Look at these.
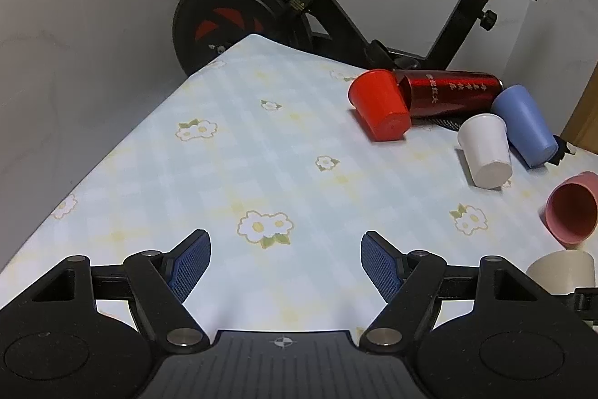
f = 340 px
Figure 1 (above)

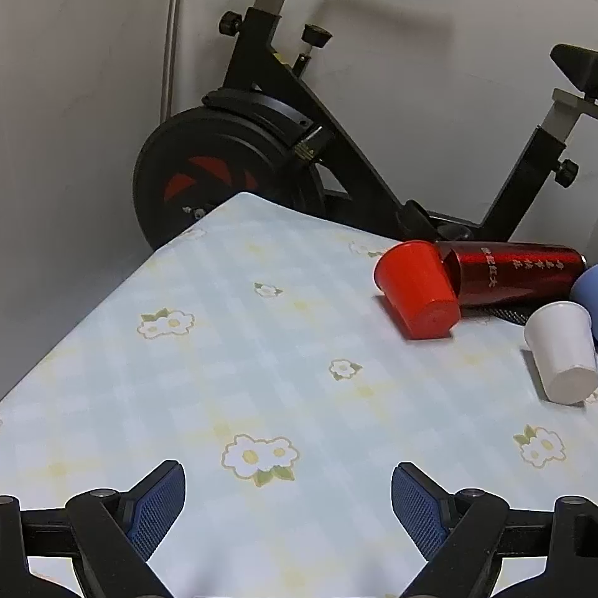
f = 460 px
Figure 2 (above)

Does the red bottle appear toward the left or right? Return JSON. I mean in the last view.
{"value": "right"}
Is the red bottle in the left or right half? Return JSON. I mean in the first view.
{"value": "right"}
